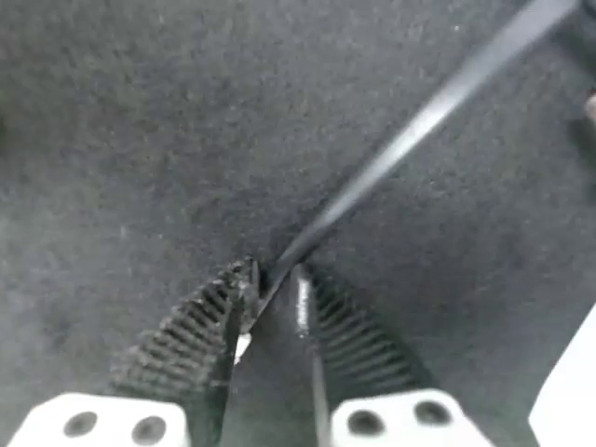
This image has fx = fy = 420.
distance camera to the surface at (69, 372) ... 13.2 cm
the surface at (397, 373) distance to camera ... 8.6 cm
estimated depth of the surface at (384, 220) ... 10.4 cm
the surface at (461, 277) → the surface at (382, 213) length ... 2.7 cm
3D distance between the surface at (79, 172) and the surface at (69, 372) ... 6.8 cm
